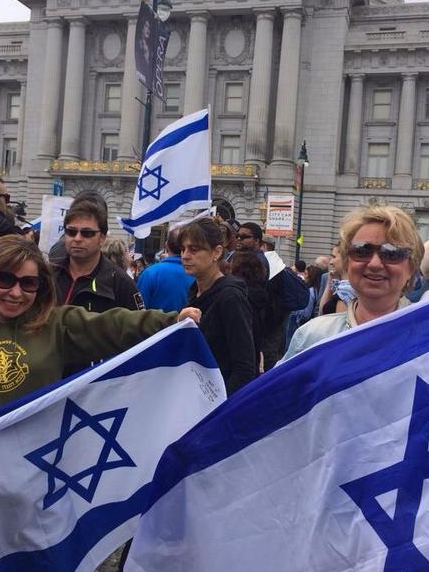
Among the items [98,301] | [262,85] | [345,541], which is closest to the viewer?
[345,541]

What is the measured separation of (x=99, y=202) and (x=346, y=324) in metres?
1.75

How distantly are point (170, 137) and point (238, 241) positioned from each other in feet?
5.57

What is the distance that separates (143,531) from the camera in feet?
8.01

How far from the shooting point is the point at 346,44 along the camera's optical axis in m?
42.0

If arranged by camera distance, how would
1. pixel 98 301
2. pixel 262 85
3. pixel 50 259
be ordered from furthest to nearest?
1. pixel 262 85
2. pixel 50 259
3. pixel 98 301

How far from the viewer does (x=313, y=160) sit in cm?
4146

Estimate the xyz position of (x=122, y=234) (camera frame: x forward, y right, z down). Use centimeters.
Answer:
(3950, -535, -299)

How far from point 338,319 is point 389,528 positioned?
1.04 m

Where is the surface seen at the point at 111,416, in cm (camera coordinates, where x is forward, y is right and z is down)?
(277, -42, 53)

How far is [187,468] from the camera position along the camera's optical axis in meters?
2.41

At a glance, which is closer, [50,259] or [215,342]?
[215,342]

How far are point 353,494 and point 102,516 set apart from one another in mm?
1112

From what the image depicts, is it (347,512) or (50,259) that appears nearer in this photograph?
(347,512)

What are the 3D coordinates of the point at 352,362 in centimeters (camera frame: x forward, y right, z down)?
(226, 45, 25)

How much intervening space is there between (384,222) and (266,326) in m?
4.40

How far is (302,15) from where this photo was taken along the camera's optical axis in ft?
133

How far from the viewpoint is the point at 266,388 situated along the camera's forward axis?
233 cm

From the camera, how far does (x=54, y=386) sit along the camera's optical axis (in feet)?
8.79

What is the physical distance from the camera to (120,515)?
279 centimetres

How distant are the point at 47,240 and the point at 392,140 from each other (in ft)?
122

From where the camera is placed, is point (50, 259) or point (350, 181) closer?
point (50, 259)

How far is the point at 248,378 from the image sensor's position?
371 centimetres
